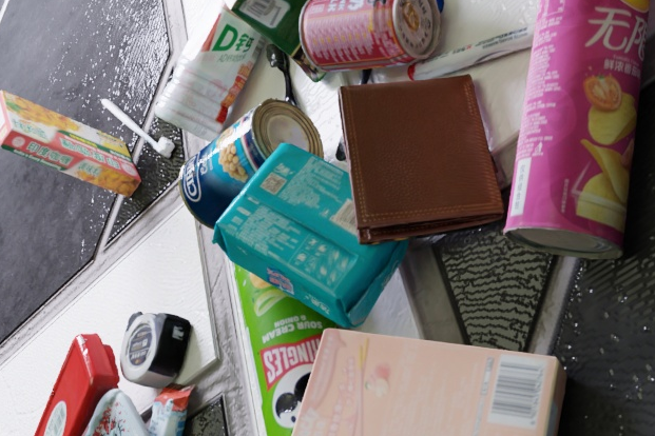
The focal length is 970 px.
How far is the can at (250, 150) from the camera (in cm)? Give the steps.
Edge pixels: (183, 201), (311, 120)
Real size parallel to the image plane ≈ 12.7 cm
Apparent size = √((311 − 183)² + (201 − 120)²) = 151 px
Depth = focal length × real size / apparent size = 970 × 12.7 / 151 = 81.6 cm
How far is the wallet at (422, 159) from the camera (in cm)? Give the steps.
Edge pixels: (410, 80), (434, 234)
Real size parallel to the image plane ≈ 10.9 cm
Apparent size = √((434 − 410)² + (234 − 80)²) = 156 px
Depth = focal length × real size / apparent size = 970 × 10.9 / 156 = 67.8 cm
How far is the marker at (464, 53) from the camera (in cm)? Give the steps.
Edge pixels: (408, 76), (533, 34)
Real size parallel to the image plane ≈ 9.6 cm
Apparent size = √((533 − 408)² + (76 − 34)²) = 132 px
Depth = focal length × real size / apparent size = 970 × 9.6 / 132 = 70.5 cm
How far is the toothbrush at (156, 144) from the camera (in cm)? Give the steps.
Edge pixels: (100, 102), (173, 150)
Real size parallel to the image plane ≈ 9.7 cm
Apparent size = √((173 − 100)² + (150 − 102)²) = 87 px
Depth = focal length × real size / apparent size = 970 × 9.7 / 87 = 108.1 cm
